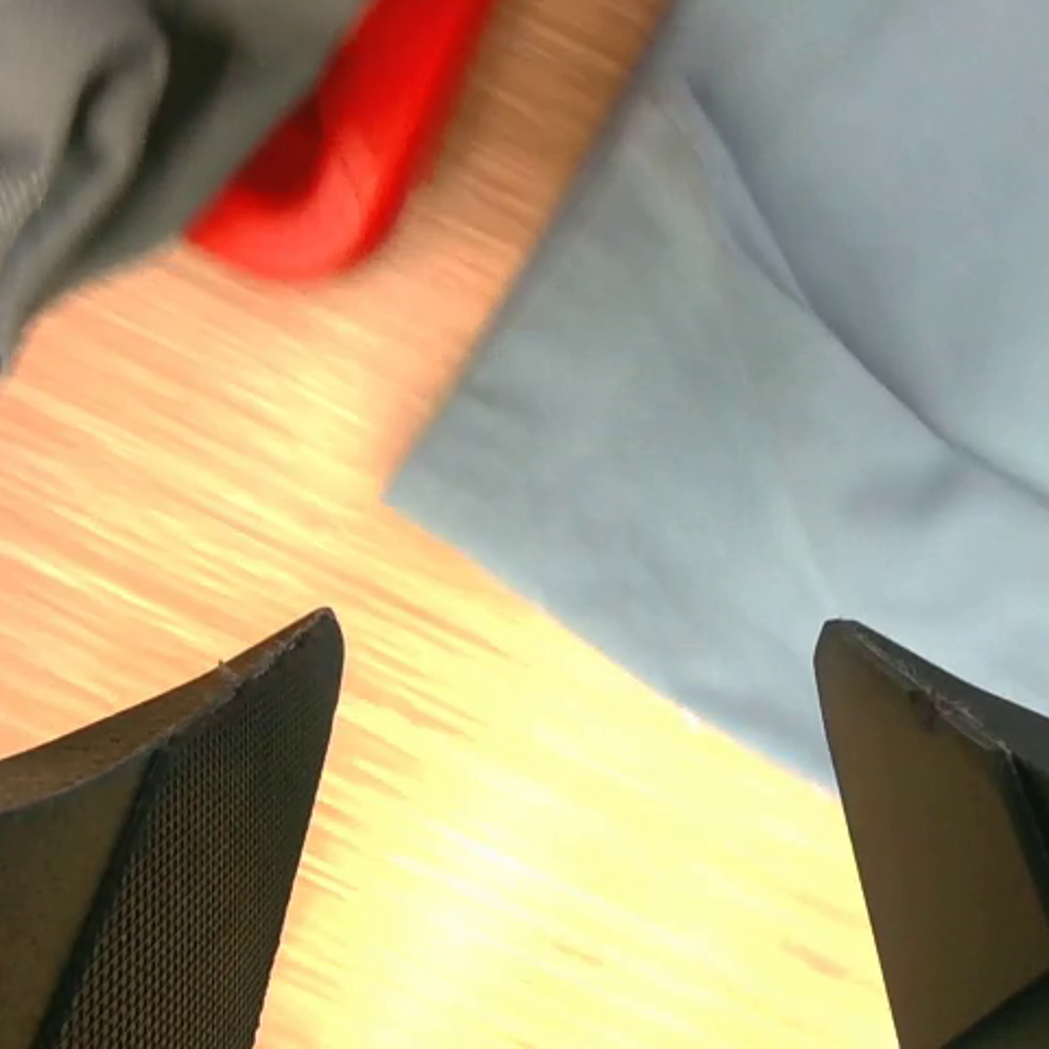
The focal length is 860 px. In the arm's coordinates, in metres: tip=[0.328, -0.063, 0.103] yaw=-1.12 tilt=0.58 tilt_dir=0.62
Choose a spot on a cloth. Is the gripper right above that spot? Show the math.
Cloth: at (901, 333)
Where the gripper would land: (625, 496)
Gap right in the picture: about 0.070 m
Gap up in the picture: about 0.045 m
Picture right, in the arm's axes = (cos(yaw), sin(yaw)) = (cos(-1.12), sin(-1.12)) = (0.436, -0.900)
Picture up, in the arm's axes = (-sin(yaw), cos(yaw)) = (0.900, 0.436)
Move = gap right * picture right + gap up * picture up = 0.070 * (0.436, -0.900) + 0.045 * (0.900, 0.436) = (0.071, -0.043) m
Goal = tip + move = (0.328, -0.063) + (0.071, -0.043) = (0.399, -0.106) m
Length of the move = sqrt(0.071^2 + (-0.043)^2) = 0.083 m
Lined up (within 0.02 m)? 0.083 >= 0.02, so no
